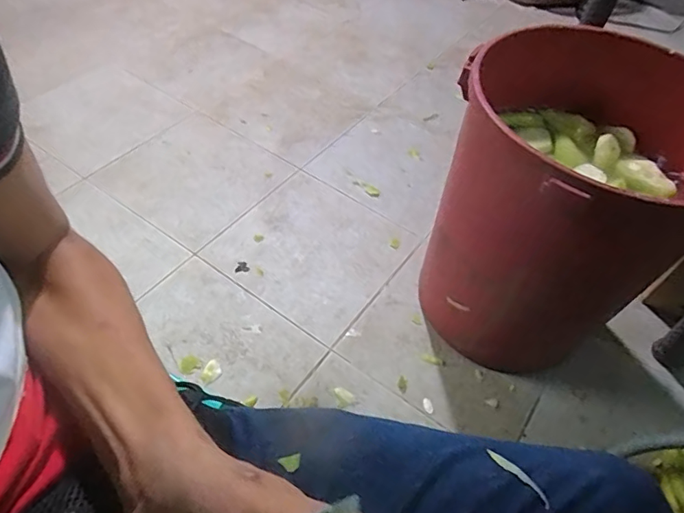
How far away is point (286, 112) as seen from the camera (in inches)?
59.39

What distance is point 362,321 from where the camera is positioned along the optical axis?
1.056 metres

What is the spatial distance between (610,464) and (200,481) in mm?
353

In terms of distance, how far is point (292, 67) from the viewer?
173.3cm

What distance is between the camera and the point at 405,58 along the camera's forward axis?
1.814 m

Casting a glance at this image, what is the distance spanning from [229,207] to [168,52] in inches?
29.93

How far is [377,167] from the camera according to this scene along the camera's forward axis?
1.387 meters

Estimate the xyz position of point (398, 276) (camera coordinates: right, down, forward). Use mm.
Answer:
(130, 47, 1133)

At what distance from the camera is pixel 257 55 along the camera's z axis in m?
1.756

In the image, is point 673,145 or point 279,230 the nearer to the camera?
point 673,145

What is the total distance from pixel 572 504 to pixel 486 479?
0.063m

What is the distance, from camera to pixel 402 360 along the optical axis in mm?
999

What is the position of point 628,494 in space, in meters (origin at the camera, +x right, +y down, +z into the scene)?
(0.220, 0.183, 0.377)

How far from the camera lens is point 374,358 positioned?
999 millimetres

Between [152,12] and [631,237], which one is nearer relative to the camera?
[631,237]

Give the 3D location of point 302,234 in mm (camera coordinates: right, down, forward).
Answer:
(-97, -53, 1200)

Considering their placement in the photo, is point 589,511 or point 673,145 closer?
point 589,511

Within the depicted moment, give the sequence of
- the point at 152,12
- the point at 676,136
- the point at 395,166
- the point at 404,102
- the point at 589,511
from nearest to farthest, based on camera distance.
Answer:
the point at 589,511 < the point at 676,136 < the point at 395,166 < the point at 404,102 < the point at 152,12

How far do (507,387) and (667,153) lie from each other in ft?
1.713

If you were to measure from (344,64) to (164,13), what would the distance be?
0.703 m

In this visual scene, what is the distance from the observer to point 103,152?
131.6 cm

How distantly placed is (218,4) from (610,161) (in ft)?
5.514

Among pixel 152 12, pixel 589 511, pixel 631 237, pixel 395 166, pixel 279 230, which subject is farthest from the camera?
pixel 152 12
